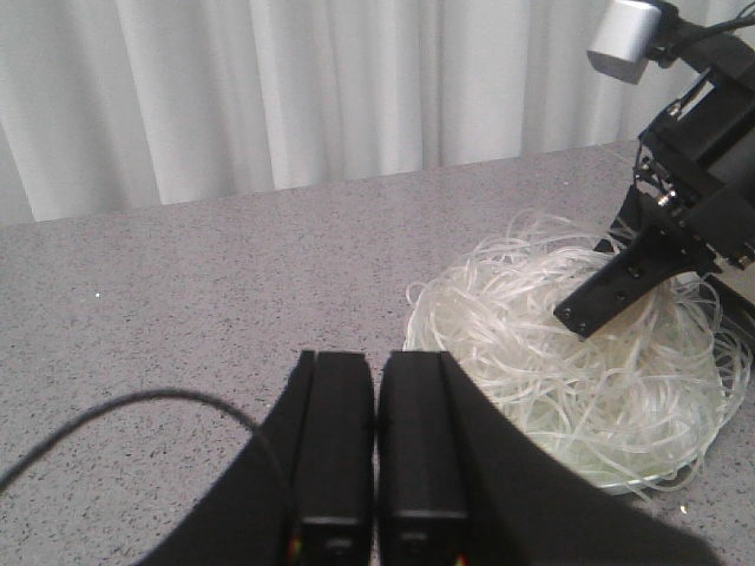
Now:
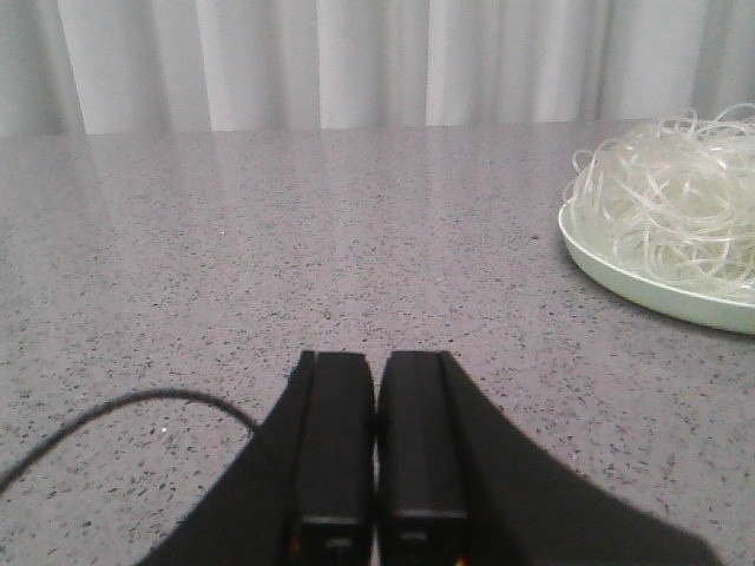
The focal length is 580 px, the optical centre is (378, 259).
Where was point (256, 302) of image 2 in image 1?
[96, 532]
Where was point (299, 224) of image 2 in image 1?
[140, 382]
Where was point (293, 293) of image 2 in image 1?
[136, 508]
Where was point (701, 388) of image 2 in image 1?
out of view
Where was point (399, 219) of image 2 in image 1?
[249, 358]
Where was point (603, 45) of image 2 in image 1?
[437, 93]
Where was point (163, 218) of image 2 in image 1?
out of view
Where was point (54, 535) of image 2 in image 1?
out of view
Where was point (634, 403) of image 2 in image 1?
out of view
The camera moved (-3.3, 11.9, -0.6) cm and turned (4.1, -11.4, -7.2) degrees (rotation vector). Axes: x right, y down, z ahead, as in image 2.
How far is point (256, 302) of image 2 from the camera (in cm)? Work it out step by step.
In image 1: (96, 532)
Lens distortion: small
Without the rotation = (96, 532) rotated by (-4.1, 11.4, 7.2) degrees = (189, 531)
Shift in y = 531 − 302 = 229 px
Pixels from centre = 531 − 259 = 272 px
Depth = (focal length × move down − pixels from centre × move ahead) ÷ shift = (580 × 11.9 − 272 × (-0.6)) ÷ 229 = (6902 − (-163.2)) ÷ 229 = 7065.2 ÷ 229 = 30.9 cm
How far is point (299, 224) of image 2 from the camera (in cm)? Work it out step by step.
In image 1: (140, 382)
Lens distortion: small
Without the rotation = (140, 382) rotated by (-4.1, 11.4, 7.2) degrees = (248, 395)
Shift in y = 395 − 224 = 171 px
Pixels from centre = 395 − 259 = 136 px
Depth = (focal length × move down − pixels from centre × move ahead) ÷ shift = (580 × 11.9 − 136 × (-0.6)) ÷ 171 = (6902 − (-81.6)) ÷ 171 = 6983.6 ÷ 171 = 40.8 cm
